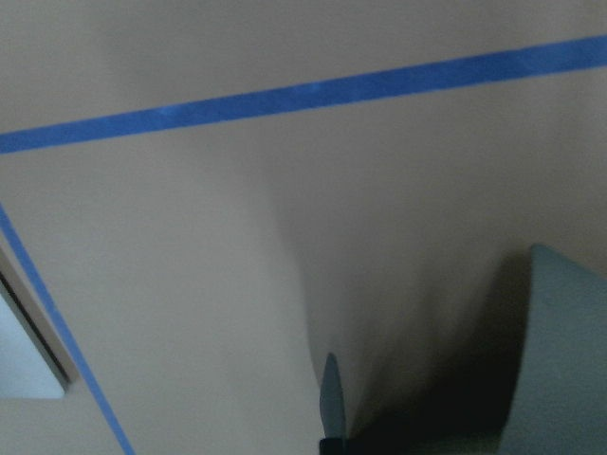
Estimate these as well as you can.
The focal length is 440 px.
depth from camera for the spot at pixel 290,369
A. 251 millimetres
B. 52 millimetres
C. 115 millimetres
A. 251 millimetres
Tell me how far it is between the spot at pixel 369,23 and the spot at pixel 290,369.
A. 303 millimetres
B. 184 millimetres
B. 184 millimetres
how far away is the spot at pixel 257,96 from the camera in this shot
A. 178 millimetres
B. 91 millimetres
A. 178 millimetres
I'd like the distance from the camera to the spot at pixel 579,101.
A. 86 millimetres
B. 154 millimetres
C. 48 millimetres
D. 276 millimetres
B. 154 millimetres
